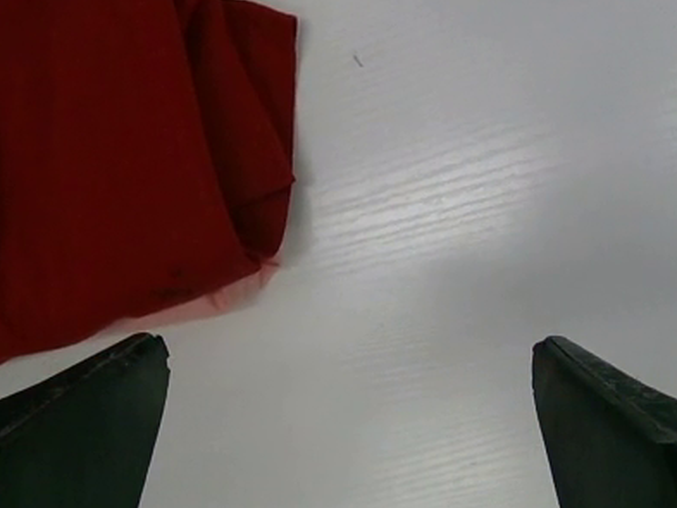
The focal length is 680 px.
Input: what is the distance from camera to pixel (186, 140) minus the distance to pixel (608, 486)
In centimeters, please. Use a full sentence.
Output: The depth gap between pixel (608, 486) and the farther pixel (186, 140) is 19 centimetres.
Input: Camera-to-pixel (655, 130) range? In centimeters, please. Tell me briefly.
Output: Pixel (655, 130) appears at a camera distance of 29 centimetres.
Input: camera to pixel (529, 359) distance pls
In centimeters, please. Tell me briefly.
Output: The range from the camera to pixel (529, 359) is 31 centimetres.
Input: Depth reading at pixel (645, 322)? In centimeters, please. Tell me briefly.
Output: The distance between the lens and pixel (645, 322) is 29 centimetres.
Input: What's the spatial distance between pixel (186, 140) and pixel (495, 33)? In centimeters, please. Use a full sentence.
Output: Measured in 3D, the distance from pixel (186, 140) to pixel (495, 33) is 15 centimetres.
Input: is pixel (345, 68) further away than 17 centimetres from cam
Return a boolean.
Output: True
Input: Camera-to-pixel (495, 33) range? In centimeters, please. Tell me briefly.
Output: The range from the camera to pixel (495, 33) is 30 centimetres.
Input: Find the distance between pixel (608, 486) and pixel (645, 322). In centimeters, please. Use a full sentence.
Output: The actual distance between pixel (608, 486) and pixel (645, 322) is close to 22 centimetres.
